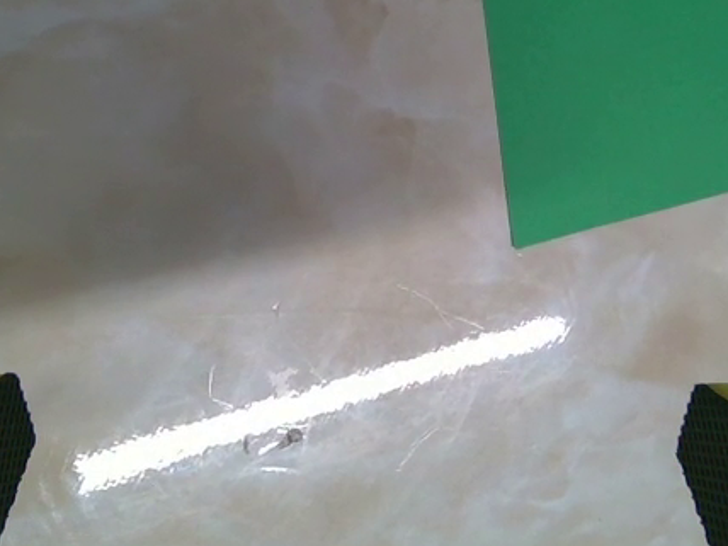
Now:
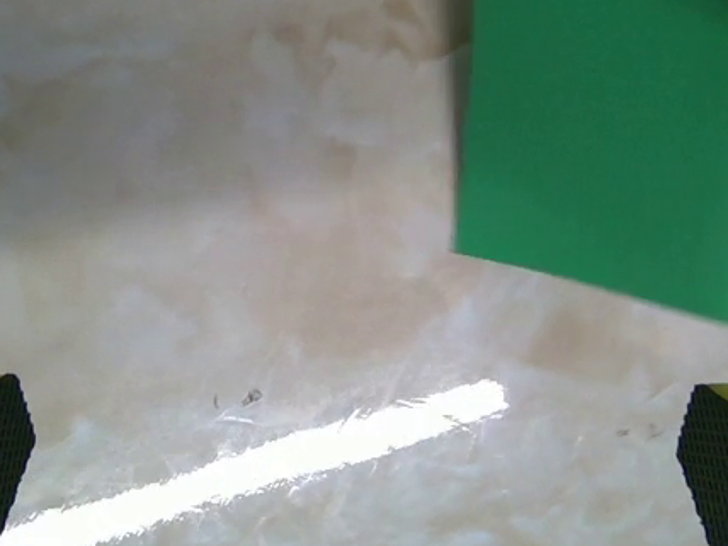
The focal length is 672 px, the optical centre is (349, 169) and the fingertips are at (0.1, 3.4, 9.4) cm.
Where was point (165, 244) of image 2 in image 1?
[174, 262]
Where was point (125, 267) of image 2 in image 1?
[124, 298]
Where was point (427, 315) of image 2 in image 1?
[506, 327]
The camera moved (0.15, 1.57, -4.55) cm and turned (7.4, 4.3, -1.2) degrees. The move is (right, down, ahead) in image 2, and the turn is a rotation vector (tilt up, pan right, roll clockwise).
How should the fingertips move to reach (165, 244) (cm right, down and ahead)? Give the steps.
Match in image 1: (174, 262)
Lens distortion: small
Without the rotation = (174, 262) rotated by (-7.4, -4.3, 1.2) degrees = (110, 351)
Disparity in y = 351 − 244 = 107 px
Pixels from centre = 351 − 169 = 182 px
Depth = (focal length × move down − pixels from centre × move ahead) ÷ disparity = (672 × 1.57 − 182 × (-4.55)) ÷ 107 = (1055.04 − (-828.1)) ÷ 107 = 1883.14 ÷ 107 = 17.6 cm
Right of the camera = (x − centre x) × depth ÷ focal length = (165 − 349) × 17.6 ÷ 672 = -4.8 cm
Down from the camera = (y − centre y) × depth ÷ focal length = (244 − 169) × 17.6 ÷ 672 = 2.0 cm
Offset = (right, down, depth) − fingertips = (-4.8, 2.0, 17.6) − (0.1, 3.4, 9.4) = (-4.9, -1.4, 8.2) cm
Would closing now pinch that exact spot? no
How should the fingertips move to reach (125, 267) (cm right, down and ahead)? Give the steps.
Match in image 1: (124, 298)
Lens distortion: small
Without the rotation = (124, 298) rotated by (-7.4, -4.3, 1.2) degrees = (54, 390)
Disparity in y = 390 − 267 = 123 px
Pixels from centre = 390 − 169 = 221 px
Depth = (focal length × move down − pixels from centre × move ahead) ÷ disparity = (672 × 1.57 − 221 × (-4.55)) ÷ 123 = (1055.04 − (-1005.55)) ÷ 123 = 2060.59 ÷ 123 = 16.8 cm
Right of the camera = (x − centre x) × depth ÷ focal length = (125 − 349) × 16.8 ÷ 672 = -5.6 cm
Down from the camera = (y − centre y) × depth ÷ focal length = (267 − 169) × 16.8 ÷ 672 = 2.5 cm
Offset = (right, down, depth) − fingertips = (-5.6, 2.5, 16.8) − (0.1, 3.4, 9.4) = (-5.7, -0.9, 7.4) cm
Would closing now pinch that exact spot? no
